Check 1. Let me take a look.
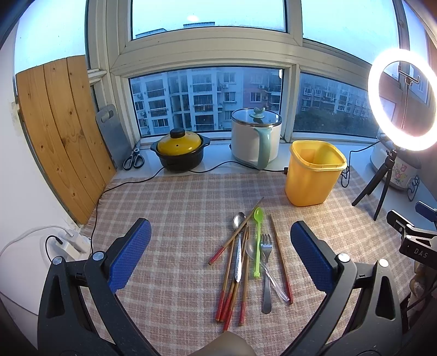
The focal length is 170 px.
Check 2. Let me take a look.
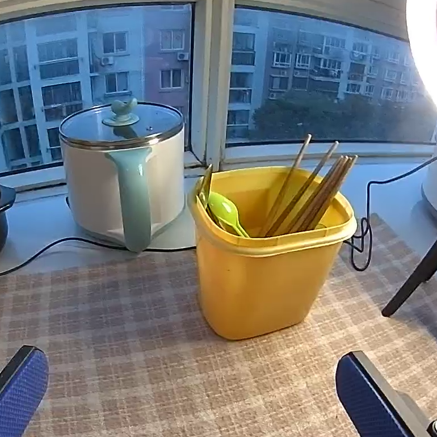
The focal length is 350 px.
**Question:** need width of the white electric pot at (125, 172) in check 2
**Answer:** Edge to edge, the white electric pot at (125, 172) in check 2 spans 6.0 in.

